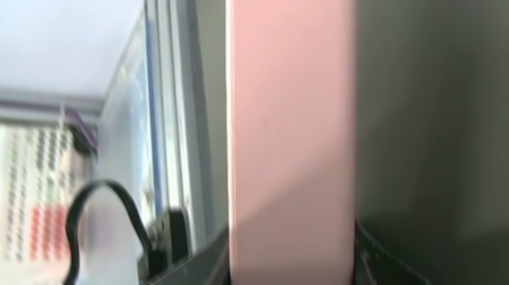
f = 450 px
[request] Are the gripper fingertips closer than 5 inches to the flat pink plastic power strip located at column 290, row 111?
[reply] Yep
